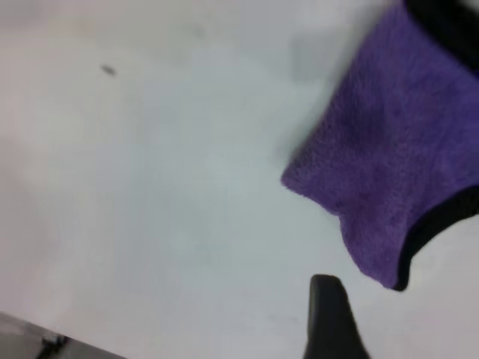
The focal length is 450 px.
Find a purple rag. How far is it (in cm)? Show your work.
Location: (388, 162)
Endpoints: (336, 214), (470, 71)
Size in the image = sqrt((470 - 336)**2 + (214 - 71)**2) = 196 px
Actual size ~ 10.0 cm
Distance from the camera = focal length * actual size / size in the image = 450 * 10.0 / 196 = 23.0 cm
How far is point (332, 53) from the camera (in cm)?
21.8
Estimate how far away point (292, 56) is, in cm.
22.2
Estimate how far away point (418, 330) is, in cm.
30.0
